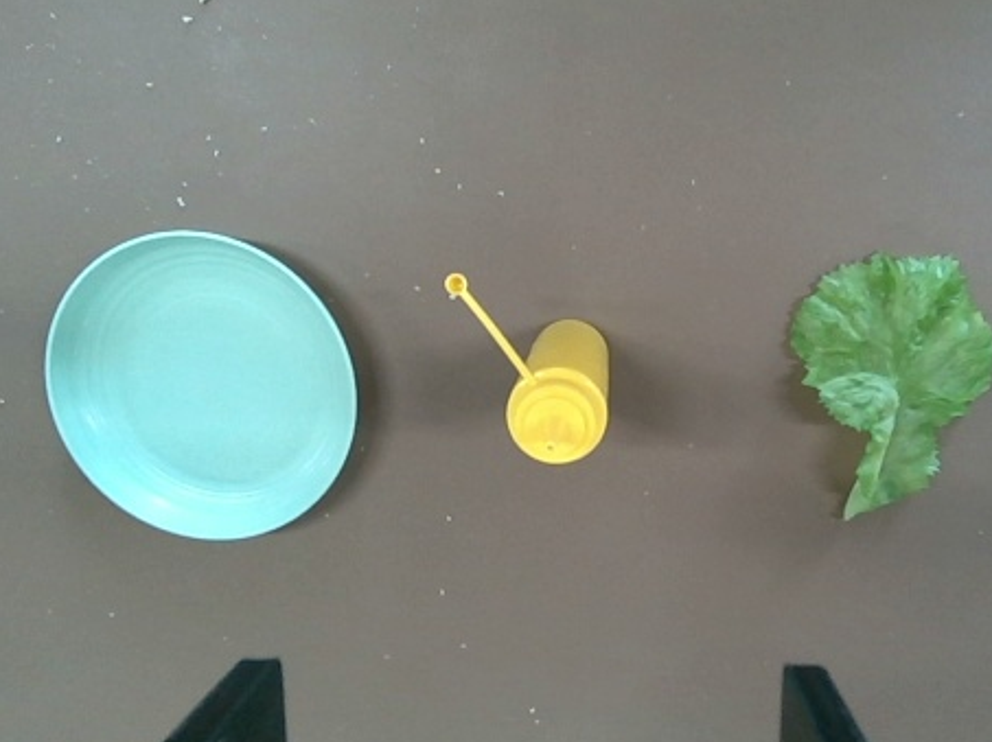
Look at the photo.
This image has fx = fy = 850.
Is the list [the yellow squeeze bottle @ <559, 414>, the green lettuce leaf] already sorted by image x from smallest to largest, with x growing rightward?
yes
Hit the green lettuce leaf from its left side, as seen in the image: would it move toward the picture's middle?
no
